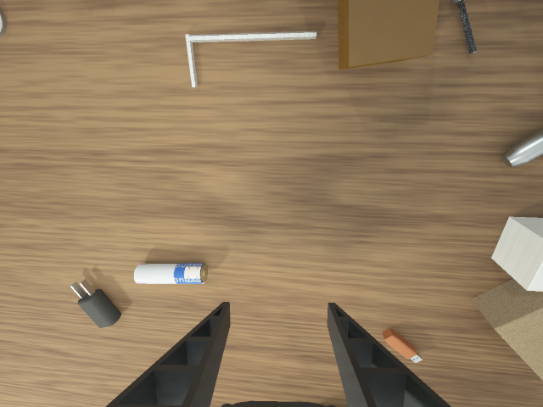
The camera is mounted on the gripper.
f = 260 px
the battery located at 170,273 z distance from camera (cm): 23.4
the plug located at 401,345 z distance from camera (cm): 25.0
the bolt located at 466,25 z distance from camera (cm): 14.6
the charger located at 97,304 z distance from camera (cm): 26.3
the hex key located at 238,38 z distance from camera (cm): 16.1
the surface at 375,111 z distance from camera (cm): 17.4
farther from lens, the surface at 338,261 or the surface at 467,50: surface at 338,261
